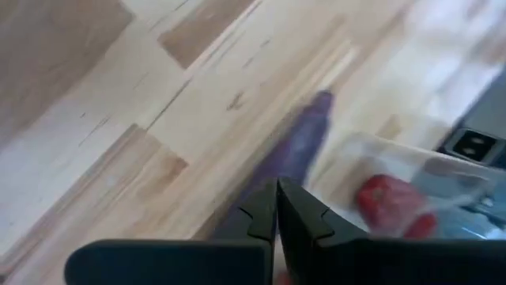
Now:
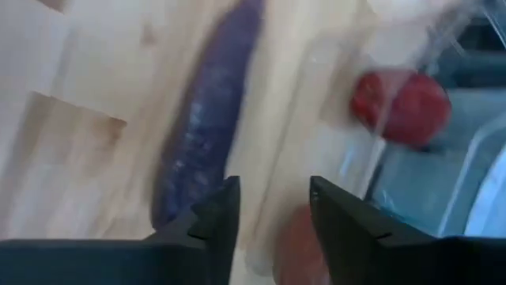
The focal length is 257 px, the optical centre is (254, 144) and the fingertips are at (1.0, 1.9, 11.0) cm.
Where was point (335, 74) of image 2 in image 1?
[352, 169]
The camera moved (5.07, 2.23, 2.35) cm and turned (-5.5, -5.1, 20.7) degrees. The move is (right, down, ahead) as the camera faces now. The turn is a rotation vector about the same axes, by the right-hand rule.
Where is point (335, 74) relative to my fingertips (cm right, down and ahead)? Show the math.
In image 1: (352, 169)
Lens distortion: small
Without the rotation = (352, 169) rotated by (5.5, 5.1, -20.7) degrees = (377, 103)
Disparity in x = 377 - 335 = 42 px
Pixels from centre = 377 - 254 = 123 px
Depth = (focal length · move right - pixels from centre · move ahead) / disparity = (257 · 5.07 - 123 · 2.35) / 42 = (1302.99 - 289.05) / 42 = 1013.94 / 42 = 24.1 cm
Right of the camera = (x - centre x) · depth / focal length = (335 - 254) · 24.1 / 257 = 7.6 cm
Down from the camera = (y - centre y) · depth / focal length = (74 - 144) · 24.1 / 257 = -6.6 cm
From the fingertips = (right, down, depth) - fingertips = (7.6, -6.6, 24.1) - (1.0, 1.9, 11.0) = (6.6, -8.5, 13.1) cm
Is that point where the fingertips would close? no
